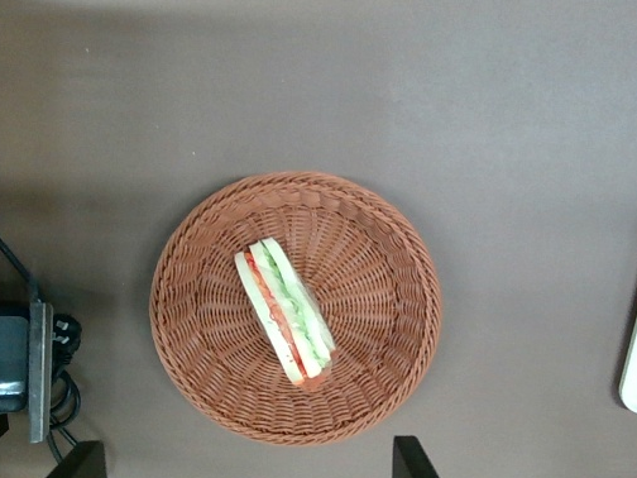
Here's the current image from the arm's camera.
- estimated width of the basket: 290 mm
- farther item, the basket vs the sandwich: The basket
